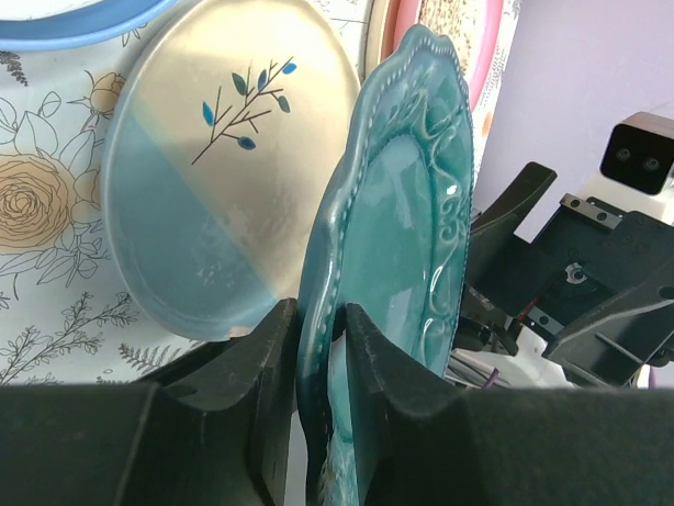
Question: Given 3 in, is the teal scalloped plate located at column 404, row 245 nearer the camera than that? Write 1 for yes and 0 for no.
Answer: 0

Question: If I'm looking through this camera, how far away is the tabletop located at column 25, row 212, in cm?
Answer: 16.6 cm.

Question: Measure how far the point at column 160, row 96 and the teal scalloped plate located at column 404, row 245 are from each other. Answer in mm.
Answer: 127 mm.

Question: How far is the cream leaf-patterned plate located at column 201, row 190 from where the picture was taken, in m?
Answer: 0.226 m.

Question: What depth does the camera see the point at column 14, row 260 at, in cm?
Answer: 16.8 cm.

